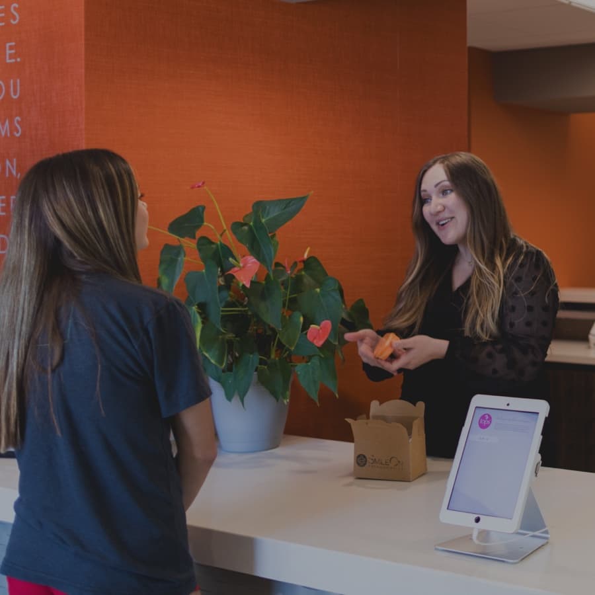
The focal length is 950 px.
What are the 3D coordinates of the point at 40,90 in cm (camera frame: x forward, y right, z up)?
(257, -69, 56)

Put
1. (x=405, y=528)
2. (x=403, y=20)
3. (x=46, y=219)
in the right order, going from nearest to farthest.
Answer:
1. (x=46, y=219)
2. (x=405, y=528)
3. (x=403, y=20)

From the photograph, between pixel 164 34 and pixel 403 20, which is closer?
pixel 164 34

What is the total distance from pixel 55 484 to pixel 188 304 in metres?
1.00

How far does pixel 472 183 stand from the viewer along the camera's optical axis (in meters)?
2.46

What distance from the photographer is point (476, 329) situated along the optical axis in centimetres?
237

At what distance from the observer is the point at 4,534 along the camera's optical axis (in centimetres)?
210

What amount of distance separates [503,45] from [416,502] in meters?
4.84

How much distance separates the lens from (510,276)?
92.7 inches

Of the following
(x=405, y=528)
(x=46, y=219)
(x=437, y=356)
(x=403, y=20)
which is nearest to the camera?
(x=46, y=219)

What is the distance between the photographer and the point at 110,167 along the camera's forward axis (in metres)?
1.51

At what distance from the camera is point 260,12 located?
2.86m

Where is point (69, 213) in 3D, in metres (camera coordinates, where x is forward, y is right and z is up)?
(1.47, -0.35, 0.13)

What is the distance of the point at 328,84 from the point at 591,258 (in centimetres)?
528

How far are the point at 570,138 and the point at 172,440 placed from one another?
5.87m

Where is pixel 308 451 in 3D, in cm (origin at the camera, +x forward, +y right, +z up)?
(252, 3, -41)

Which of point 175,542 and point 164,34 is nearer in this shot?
point 175,542

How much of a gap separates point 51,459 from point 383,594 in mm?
577

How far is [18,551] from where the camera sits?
4.92 ft

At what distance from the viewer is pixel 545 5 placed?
4902mm

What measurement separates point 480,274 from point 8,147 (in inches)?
53.2

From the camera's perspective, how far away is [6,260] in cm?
153

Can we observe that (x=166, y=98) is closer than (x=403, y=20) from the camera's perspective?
Yes
